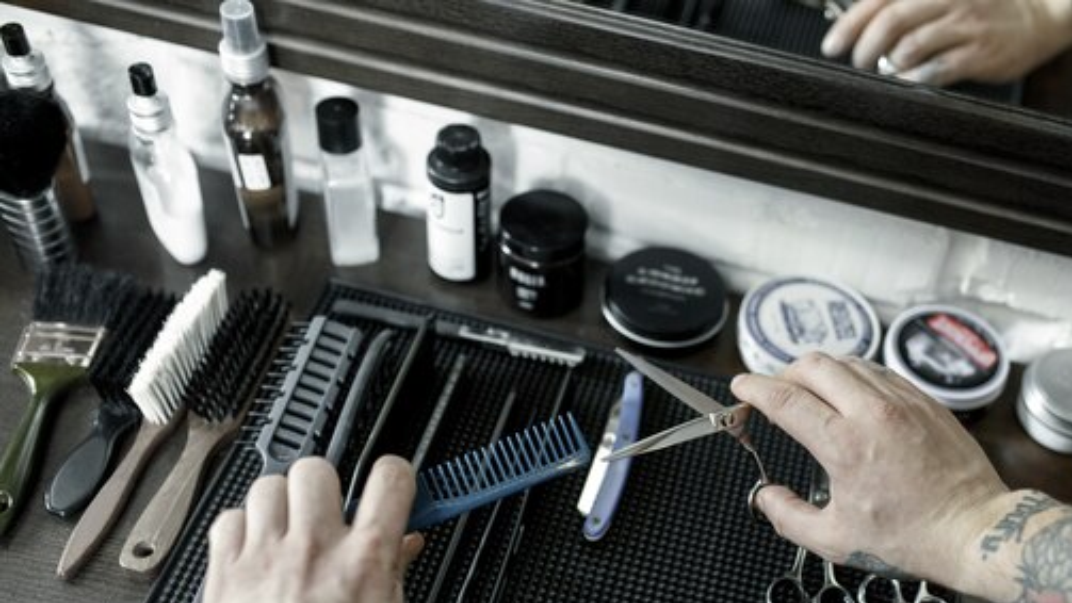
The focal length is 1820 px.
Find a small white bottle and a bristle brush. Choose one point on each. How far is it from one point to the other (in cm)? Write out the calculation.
Small white bottle: at (165, 171), depth ≈ 115.5 cm
Bristle brush: at (154, 408), depth ≈ 108.7 cm
Offset across the image ≈ 15.2 cm
Depth offset = 115.5 - 108.7 = 6.8 cm
Distance = sqrt(offset across the image^2 + depth offset^2) = sqrt(15.2^2 + 6.8^2) = 16.7 cm
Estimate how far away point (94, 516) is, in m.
1.06
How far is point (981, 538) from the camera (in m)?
0.97
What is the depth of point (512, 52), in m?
1.10
